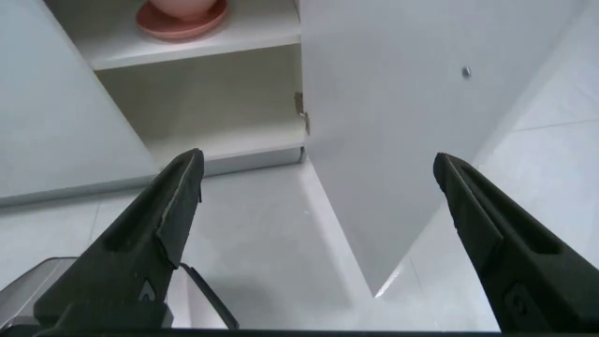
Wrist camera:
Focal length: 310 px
What's the depth of the point at (406, 182) in this frame?
1: 27 inches
2: 51 inches
3: 14 inches
3
how far apart the point at (403, 56) and the point at (406, 182)
1: 4 inches
2: 6 inches
2
Please report the distance between the lens and the point at (403, 56).
1: 4 inches
2: 2 inches
3: 12 inches
4: 6 inches
3
The point at (88, 19) and the point at (226, 99): which is further from the camera?
1: the point at (226, 99)
2: the point at (88, 19)
1
the point at (64, 244) or the point at (420, 89) nearer to camera
1: the point at (64, 244)
2: the point at (420, 89)
2
Estimate how far from the lens the point at (21, 299) is.
1: 29 inches
2: 18 inches
2
The point at (88, 19) to the point at (226, 99), how far?
1: 14 inches
2: 52 inches
3: 33 inches
4: 21 inches
1
